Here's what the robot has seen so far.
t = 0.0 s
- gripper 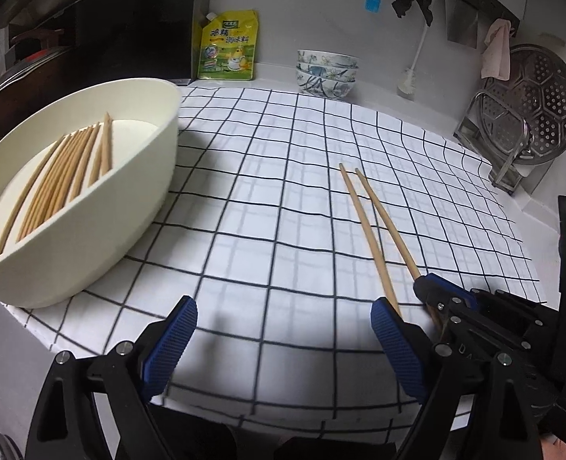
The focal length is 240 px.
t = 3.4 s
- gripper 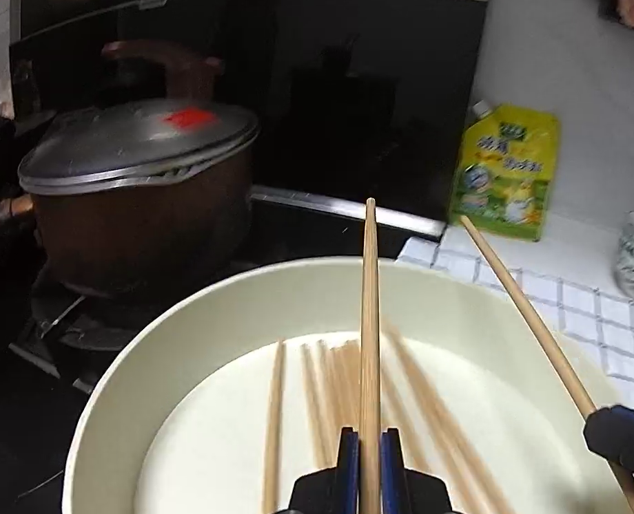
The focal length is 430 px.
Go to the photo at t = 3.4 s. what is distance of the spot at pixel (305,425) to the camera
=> I'd say 23.3 centimeters.
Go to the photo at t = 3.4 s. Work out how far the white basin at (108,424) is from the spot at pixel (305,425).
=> 11.4 centimeters or so.
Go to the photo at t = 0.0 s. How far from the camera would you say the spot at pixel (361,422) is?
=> The camera is 10.7 centimeters from the spot at pixel (361,422).
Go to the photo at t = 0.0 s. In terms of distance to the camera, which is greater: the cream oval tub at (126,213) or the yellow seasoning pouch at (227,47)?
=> The yellow seasoning pouch, it's more distant.
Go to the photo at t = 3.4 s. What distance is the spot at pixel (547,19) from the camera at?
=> I'd say 41.3 centimeters.
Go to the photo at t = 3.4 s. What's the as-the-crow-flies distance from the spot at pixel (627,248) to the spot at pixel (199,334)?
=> They're about 46.5 centimeters apart.
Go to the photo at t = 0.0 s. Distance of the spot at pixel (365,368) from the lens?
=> It's 13.1 centimeters away.
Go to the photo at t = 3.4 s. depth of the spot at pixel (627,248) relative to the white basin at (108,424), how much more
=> Estimated 22.2 centimeters.
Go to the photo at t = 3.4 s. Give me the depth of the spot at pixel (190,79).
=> That's 32.2 centimeters.
